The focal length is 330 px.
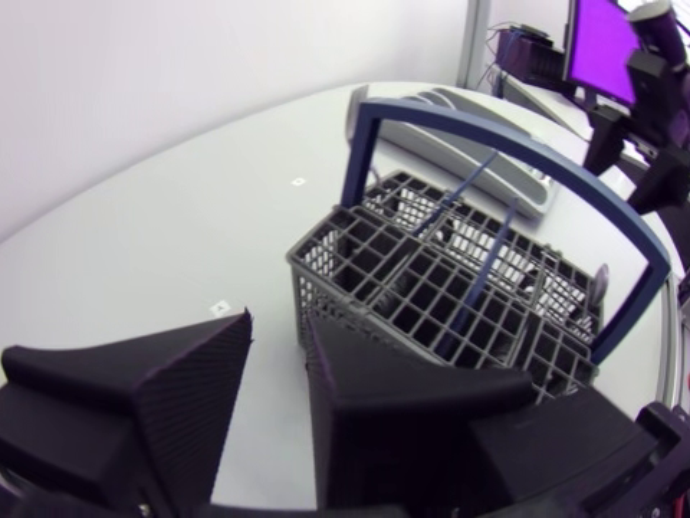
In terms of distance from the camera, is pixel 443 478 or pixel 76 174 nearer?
pixel 443 478

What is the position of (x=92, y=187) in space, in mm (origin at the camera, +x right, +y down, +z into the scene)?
(-431, -117, 428)

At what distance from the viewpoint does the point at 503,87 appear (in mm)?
1217

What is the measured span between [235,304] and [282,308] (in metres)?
0.049

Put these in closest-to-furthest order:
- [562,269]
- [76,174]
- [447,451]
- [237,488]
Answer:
[447,451], [237,488], [562,269], [76,174]

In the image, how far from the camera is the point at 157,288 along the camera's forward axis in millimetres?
318

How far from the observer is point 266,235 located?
1.271 ft

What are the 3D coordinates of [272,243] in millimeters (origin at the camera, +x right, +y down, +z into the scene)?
(-86, -18, 379)

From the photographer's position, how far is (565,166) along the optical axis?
12.8 centimetres

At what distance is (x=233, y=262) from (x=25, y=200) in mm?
414

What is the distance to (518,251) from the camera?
0.765 feet

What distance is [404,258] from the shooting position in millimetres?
223

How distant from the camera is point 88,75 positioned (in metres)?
0.330

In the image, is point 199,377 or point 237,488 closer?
point 199,377

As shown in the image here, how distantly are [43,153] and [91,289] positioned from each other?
0.277 meters

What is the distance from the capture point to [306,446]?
0.232m

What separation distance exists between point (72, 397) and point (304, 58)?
2.601ft

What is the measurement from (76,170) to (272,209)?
36.9 centimetres

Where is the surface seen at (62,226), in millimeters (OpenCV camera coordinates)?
(-432, -42, 362)

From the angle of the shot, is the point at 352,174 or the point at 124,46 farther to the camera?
the point at 124,46

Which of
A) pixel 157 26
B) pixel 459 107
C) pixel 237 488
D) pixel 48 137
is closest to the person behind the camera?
pixel 237 488

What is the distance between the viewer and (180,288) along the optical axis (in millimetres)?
322

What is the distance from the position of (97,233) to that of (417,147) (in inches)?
20.64
